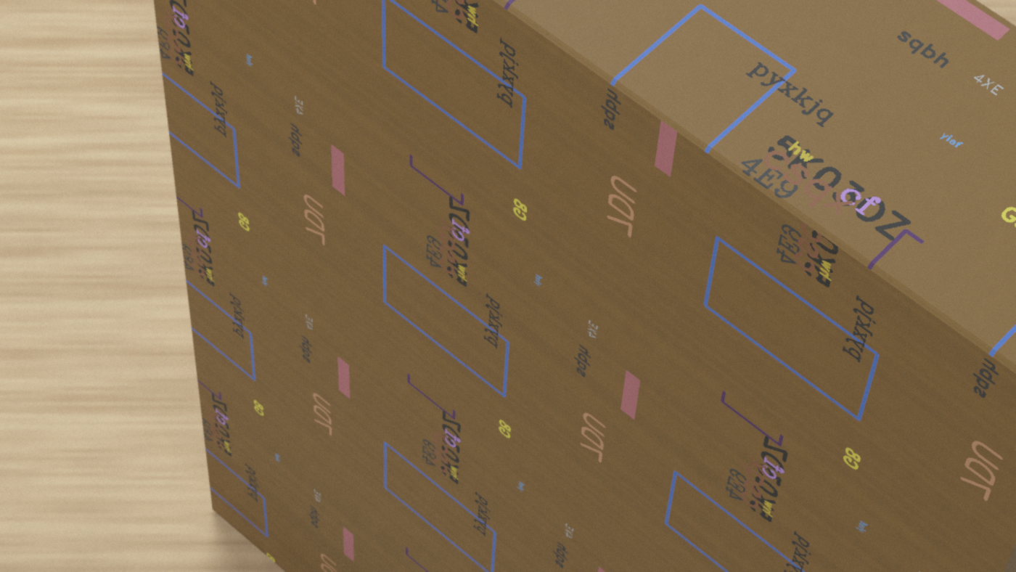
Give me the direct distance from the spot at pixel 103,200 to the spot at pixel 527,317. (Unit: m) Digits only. 0.286
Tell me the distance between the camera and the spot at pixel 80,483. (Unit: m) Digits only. 0.696
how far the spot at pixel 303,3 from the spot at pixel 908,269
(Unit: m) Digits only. 0.136
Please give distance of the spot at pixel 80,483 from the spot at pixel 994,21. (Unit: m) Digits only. 0.345
